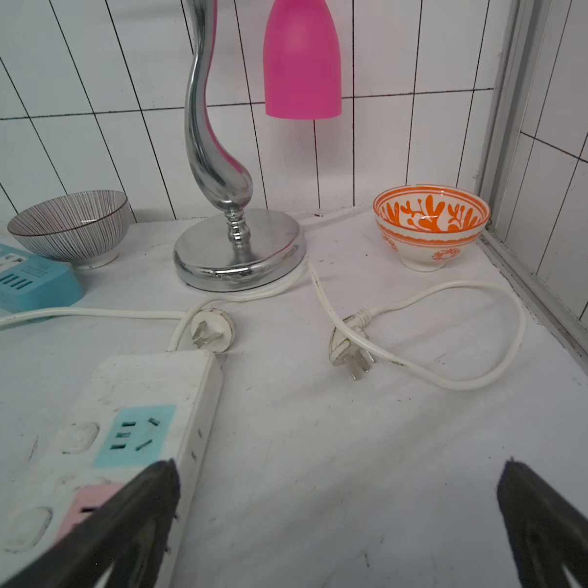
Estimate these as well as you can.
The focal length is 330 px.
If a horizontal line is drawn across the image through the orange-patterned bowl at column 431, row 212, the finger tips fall below it.
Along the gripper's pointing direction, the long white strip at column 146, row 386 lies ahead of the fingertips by 10.2 cm.
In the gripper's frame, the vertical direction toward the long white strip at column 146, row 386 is down.
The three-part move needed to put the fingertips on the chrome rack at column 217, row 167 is 12.0 cm left, 4.8 cm up and 27.3 cm forward.
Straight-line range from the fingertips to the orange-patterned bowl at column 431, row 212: 32.3 cm.
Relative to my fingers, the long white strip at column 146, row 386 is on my left.
